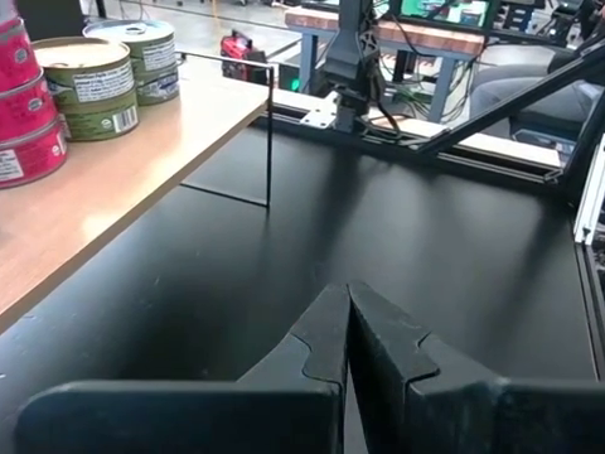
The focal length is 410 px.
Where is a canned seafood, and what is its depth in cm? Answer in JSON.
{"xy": [11, 163], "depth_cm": 28.4}
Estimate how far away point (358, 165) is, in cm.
65.5
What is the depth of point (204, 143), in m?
0.369
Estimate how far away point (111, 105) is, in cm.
34.6
